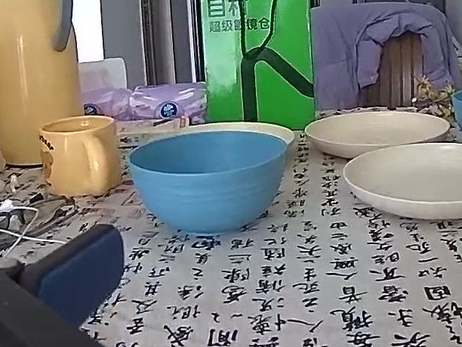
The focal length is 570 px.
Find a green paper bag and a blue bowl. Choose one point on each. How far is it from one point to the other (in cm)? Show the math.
Green paper bag: at (254, 7), depth ≈ 85.3 cm
Blue bowl: at (212, 181), depth ≈ 43.8 cm
Offset across the image ≈ 19.7 cm
Depth offset = 85.3 - 43.8 = 41.5 cm
Straight-line distance = √(offset across the image² + depth offset²) = √(19.7² + 41.5²) = 45.9 cm
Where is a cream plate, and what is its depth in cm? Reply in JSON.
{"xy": [434, 181], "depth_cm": 59.3}
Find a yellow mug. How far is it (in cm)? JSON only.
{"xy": [82, 161], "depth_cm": 57.7}
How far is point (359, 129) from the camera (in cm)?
80.7
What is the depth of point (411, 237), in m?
0.464
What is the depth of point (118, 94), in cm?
90.1
